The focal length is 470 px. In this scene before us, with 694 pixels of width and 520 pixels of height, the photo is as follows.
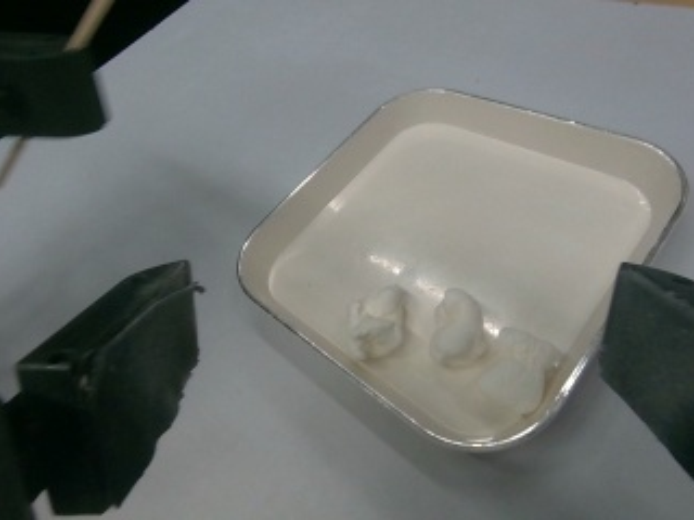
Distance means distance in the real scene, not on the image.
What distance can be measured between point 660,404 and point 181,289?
8.2cm

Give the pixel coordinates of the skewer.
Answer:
(90, 24)

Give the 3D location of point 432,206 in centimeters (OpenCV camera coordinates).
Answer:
(4.1, -2.6, 22.8)

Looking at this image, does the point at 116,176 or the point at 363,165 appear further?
the point at 116,176

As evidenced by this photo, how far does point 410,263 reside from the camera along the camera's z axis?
212 mm

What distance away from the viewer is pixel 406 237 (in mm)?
222

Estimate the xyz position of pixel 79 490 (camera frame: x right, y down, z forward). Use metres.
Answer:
(-0.035, 0.031, 0.062)

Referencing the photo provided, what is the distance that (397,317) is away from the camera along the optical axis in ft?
0.619

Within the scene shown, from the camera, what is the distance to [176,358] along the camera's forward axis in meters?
0.079

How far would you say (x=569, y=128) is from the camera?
8.30 inches

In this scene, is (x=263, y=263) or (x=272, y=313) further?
(x=263, y=263)

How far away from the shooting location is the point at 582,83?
0.821 ft

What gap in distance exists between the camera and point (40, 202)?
33.6 cm

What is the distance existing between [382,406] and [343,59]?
250 mm

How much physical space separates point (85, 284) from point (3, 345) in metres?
0.053

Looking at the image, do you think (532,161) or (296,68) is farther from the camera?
(296,68)

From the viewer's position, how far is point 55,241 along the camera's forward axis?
30.4cm

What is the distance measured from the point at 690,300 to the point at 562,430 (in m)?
0.100
